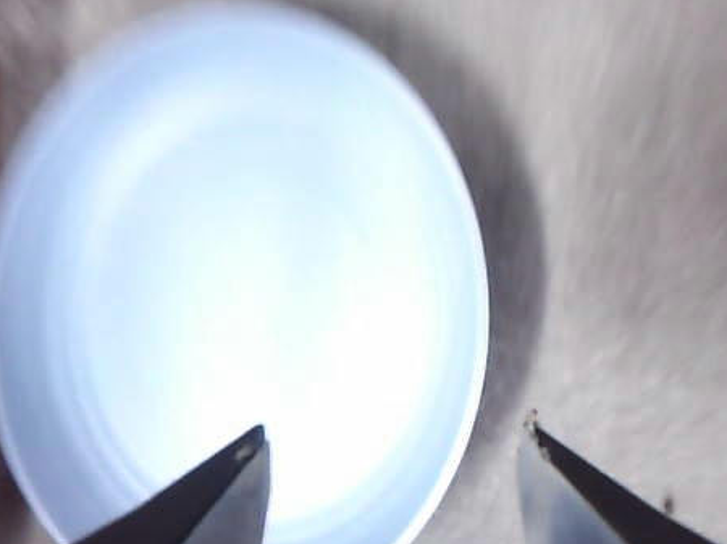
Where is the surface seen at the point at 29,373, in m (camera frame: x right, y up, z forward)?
(-0.123, -0.038, 0.276)

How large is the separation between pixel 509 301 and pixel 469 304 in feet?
0.055

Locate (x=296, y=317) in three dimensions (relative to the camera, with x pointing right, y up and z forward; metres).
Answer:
(-0.023, -0.016, 0.250)

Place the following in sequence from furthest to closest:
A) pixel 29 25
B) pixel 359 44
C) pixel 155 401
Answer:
pixel 29 25 → pixel 155 401 → pixel 359 44

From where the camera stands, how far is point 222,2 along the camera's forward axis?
0.276 metres

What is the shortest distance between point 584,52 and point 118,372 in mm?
201

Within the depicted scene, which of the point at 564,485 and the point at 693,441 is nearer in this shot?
the point at 564,485

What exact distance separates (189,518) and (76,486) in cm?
19.7

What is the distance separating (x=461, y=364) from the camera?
0.700 ft

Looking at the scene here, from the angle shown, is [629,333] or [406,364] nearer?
[629,333]

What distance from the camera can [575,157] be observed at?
8.31 inches

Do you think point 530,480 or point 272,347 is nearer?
point 530,480

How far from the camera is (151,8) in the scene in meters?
0.291

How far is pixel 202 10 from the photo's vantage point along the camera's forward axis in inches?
11.02

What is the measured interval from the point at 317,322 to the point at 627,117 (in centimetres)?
11.6

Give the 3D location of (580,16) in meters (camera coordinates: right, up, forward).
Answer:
(0.063, 0.074, 0.213)

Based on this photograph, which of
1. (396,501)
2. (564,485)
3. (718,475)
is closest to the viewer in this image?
(564,485)

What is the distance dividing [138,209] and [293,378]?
9.2cm

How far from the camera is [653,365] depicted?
0.197 meters

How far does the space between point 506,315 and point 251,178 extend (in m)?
0.105

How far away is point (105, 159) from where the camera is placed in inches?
10.95

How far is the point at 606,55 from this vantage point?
20.9 cm

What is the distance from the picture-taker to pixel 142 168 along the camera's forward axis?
0.280 m
